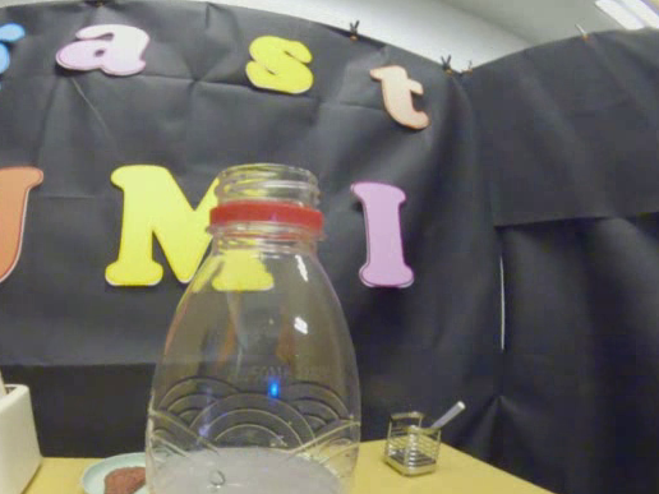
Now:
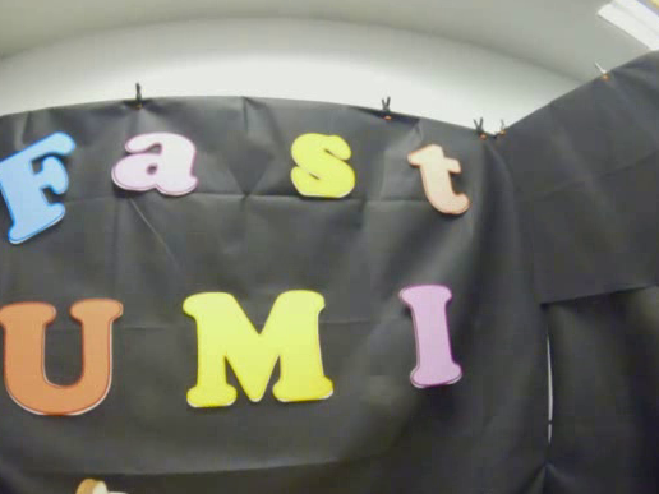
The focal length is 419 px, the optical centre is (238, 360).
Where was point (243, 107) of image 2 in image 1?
[206, 10]
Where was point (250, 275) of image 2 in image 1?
[190, 152]
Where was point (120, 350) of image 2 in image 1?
[34, 220]
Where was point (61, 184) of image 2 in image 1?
[2, 65]
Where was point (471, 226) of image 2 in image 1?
[430, 144]
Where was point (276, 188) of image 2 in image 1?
[228, 77]
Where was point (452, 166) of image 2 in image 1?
[415, 88]
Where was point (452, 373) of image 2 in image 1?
[404, 276]
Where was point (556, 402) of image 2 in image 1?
[509, 328]
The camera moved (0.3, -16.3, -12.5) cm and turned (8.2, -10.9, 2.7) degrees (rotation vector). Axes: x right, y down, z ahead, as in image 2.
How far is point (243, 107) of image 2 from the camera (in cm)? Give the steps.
Same point in image 1: (206, 10)
Lens distortion: too large to triangulate
Depth: about 110.3 cm
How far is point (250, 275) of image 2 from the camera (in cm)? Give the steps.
Same point in image 1: (190, 152)
Lens distortion: too large to triangulate
Depth: about 103.6 cm
